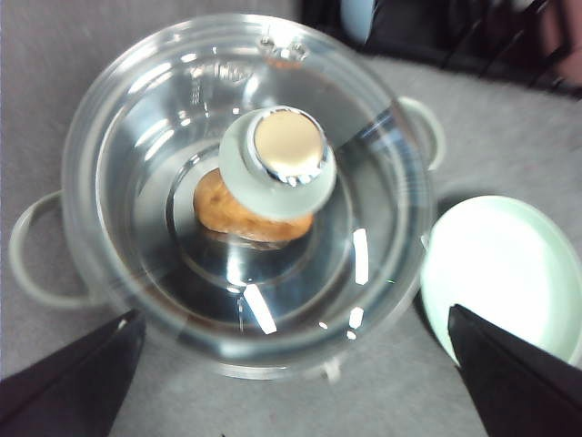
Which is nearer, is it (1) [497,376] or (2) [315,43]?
(1) [497,376]

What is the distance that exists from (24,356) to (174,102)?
237 mm

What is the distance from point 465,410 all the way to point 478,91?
379 mm

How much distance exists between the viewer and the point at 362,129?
33.8cm

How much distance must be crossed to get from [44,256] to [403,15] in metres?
0.485

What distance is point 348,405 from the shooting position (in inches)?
15.31

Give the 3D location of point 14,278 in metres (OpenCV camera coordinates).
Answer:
(-0.241, 0.050, 0.347)

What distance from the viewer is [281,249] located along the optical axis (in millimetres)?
384

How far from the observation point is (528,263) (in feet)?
1.581

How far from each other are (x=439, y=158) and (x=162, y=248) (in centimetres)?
23.9

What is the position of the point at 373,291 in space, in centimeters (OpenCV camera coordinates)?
(4.9, 5.1, 28.7)

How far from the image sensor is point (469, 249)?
46.7cm

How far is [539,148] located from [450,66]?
0.157 meters

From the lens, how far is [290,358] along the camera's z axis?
0.255 meters

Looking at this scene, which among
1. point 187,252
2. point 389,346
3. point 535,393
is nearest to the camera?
point 535,393

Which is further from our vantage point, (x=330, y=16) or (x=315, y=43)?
(x=330, y=16)

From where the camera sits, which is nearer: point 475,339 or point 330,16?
point 475,339

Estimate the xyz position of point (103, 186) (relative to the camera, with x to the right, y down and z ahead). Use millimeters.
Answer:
(-124, -20, 259)

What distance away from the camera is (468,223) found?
0.475 meters

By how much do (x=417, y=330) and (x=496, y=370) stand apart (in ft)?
1.162

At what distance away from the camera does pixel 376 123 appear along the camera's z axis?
32.6 centimetres

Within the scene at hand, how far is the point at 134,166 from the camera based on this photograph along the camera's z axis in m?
0.309

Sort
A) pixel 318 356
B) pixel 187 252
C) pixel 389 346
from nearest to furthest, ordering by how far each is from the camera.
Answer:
pixel 318 356 < pixel 187 252 < pixel 389 346
